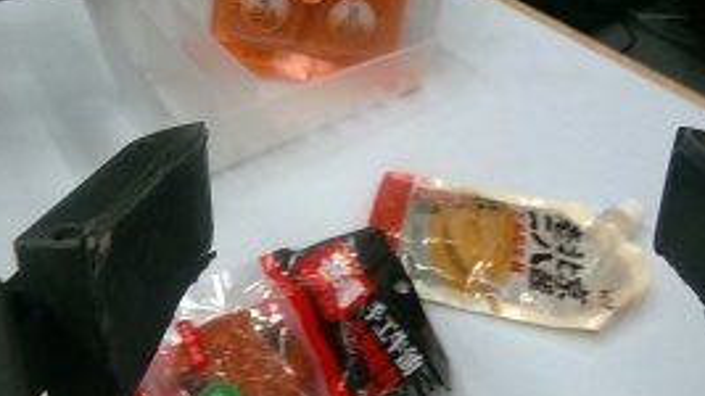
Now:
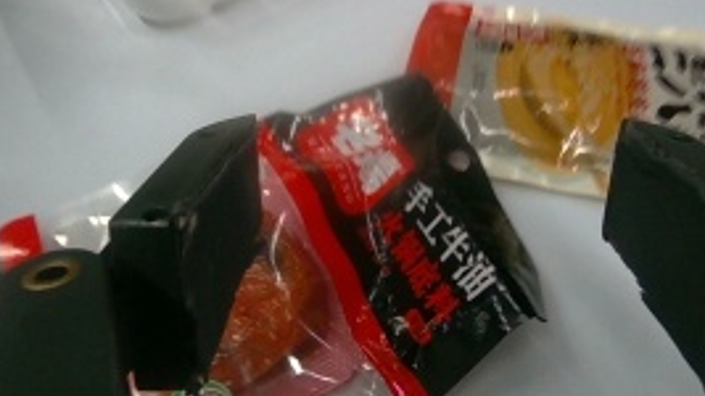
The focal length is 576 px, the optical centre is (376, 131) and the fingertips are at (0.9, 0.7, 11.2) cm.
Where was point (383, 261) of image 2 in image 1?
[351, 353]
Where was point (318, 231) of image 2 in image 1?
[311, 332]
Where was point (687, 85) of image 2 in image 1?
[551, 240]
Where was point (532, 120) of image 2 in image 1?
[449, 260]
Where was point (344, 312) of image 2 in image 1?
[328, 387]
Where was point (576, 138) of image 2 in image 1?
[478, 274]
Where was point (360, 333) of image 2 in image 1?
out of view
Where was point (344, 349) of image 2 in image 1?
out of view
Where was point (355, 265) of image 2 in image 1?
[334, 355]
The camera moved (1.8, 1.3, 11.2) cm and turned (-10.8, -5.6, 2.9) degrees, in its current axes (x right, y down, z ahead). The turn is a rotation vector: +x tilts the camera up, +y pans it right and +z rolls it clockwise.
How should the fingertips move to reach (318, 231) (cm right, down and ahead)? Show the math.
In image 1: (311, 332)
Lens distortion: small
Without the rotation = (311, 332) rotated by (10.8, 5.6, -2.9) degrees = (376, 217)
Disparity in x = 376 - 318 = 58 px
Pixels from centre = 376 - 376 = 0 px
Depth = (focal length * move right - pixels from centre * move ahead) / disparity = (576 * 1.8 - 0 * 11.2) / 58 = (1036.8 - 0) / 58 = 1036.8 / 58 = 17.9 cm
Right of the camera = (x - centre x) * depth / focal length = (318 - 376) * 17.9 / 576 = -1.8 cm
Down from the camera = (y - centre y) * depth / focal length = (231 - 131) * 17.9 / 576 = 3.1 cm
Offset = (right, down, depth) - fingertips = (-1.8, 3.1, 17.9) - (0.9, 0.7, 11.2) = (-2.7, 2.4, 6.7) cm
Would the fingertips close on that exact spot? no
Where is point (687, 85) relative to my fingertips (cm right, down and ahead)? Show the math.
In image 1: (551, 240)
Lens distortion: small
Without the rotation = (551, 240) rotated by (10.8, 5.6, -2.9) degrees = (614, 121)
Disparity in x = 614 - 687 = -73 px
Pixels from centre = 614 - 376 = 238 px
Depth = (focal length * move right - pixels from centre * move ahead) / disparity = (576 * 1.8 - 238 * 11.2) / (-73) = (1036.8 - 2665.6) / (-73) = -1628.8 / (-73) = 22.3 cm
Right of the camera ~ 12.2 cm
Down from the camera ~ -1.8 cm
Offset = (right, down, depth) - fingertips = (12.2, -1.8, 22.3) - (0.9, 0.7, 11.2) = (11.3, -2.5, 11.1) cm
Would the fingertips close on that exact spot? no
